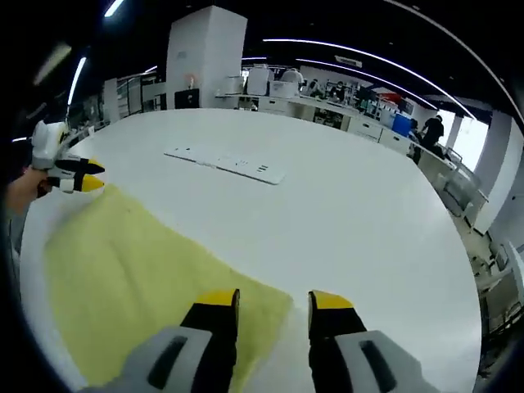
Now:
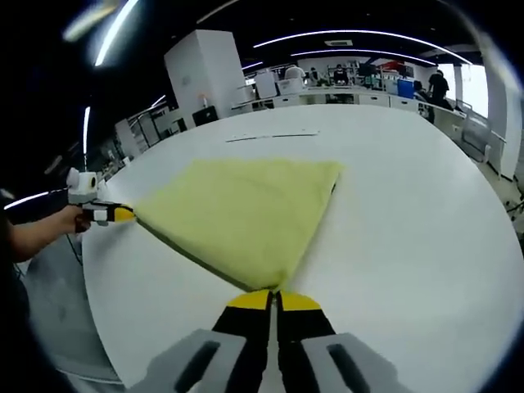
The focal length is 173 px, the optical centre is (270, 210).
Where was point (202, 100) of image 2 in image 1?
[189, 80]
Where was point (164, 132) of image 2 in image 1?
[148, 102]
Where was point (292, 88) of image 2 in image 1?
[284, 92]
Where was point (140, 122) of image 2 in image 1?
[129, 85]
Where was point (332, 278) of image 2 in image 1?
out of view
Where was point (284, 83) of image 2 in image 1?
[277, 85]
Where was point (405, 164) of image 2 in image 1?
[396, 292]
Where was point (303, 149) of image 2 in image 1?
[244, 218]
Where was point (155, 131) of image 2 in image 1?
[139, 98]
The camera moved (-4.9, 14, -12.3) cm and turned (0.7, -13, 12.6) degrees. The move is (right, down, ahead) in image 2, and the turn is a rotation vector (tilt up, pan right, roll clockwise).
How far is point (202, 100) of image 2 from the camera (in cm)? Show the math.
Match in image 1: (189, 80)
Lens distortion: too large to triangulate
Depth by eye ≈ 230.6 cm
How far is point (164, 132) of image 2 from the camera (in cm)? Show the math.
Match in image 1: (148, 102)
Lens distortion: too large to triangulate
Depth by eye ≈ 484.5 cm
